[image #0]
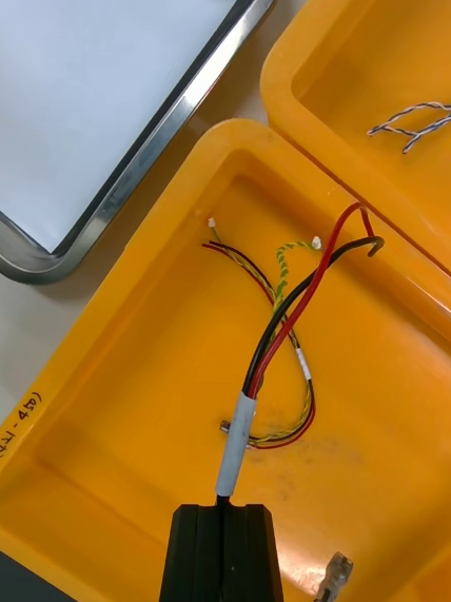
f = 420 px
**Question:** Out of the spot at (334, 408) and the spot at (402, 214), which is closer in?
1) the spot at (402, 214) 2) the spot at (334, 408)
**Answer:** 1

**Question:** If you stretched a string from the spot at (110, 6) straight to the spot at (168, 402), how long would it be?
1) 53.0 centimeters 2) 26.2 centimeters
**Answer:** 2

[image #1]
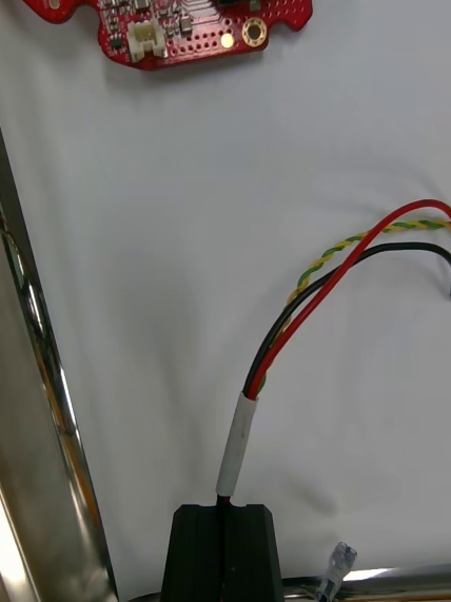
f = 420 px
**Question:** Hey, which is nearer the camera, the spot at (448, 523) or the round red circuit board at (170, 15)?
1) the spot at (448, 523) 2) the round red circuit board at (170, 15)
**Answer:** 2

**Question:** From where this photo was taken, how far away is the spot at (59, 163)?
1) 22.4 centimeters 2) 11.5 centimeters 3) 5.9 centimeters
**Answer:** 2

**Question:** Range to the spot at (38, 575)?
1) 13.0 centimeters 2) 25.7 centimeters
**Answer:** 1

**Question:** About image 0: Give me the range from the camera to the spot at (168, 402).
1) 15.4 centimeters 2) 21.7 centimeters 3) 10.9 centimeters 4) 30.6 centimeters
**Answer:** 4

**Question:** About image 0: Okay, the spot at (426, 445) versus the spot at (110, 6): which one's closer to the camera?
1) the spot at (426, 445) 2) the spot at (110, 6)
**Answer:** 2

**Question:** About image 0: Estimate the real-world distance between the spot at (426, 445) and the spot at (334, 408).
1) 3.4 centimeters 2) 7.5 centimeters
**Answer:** 2

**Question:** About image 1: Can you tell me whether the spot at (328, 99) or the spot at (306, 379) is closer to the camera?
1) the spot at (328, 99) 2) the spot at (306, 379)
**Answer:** 1

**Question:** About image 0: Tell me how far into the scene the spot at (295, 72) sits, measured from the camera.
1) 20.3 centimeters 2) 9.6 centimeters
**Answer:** 1

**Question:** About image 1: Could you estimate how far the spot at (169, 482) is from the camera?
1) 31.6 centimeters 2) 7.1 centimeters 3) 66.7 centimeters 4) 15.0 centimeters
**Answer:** 4

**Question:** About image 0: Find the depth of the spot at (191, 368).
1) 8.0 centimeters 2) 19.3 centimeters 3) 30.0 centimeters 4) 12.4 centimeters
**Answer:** 3

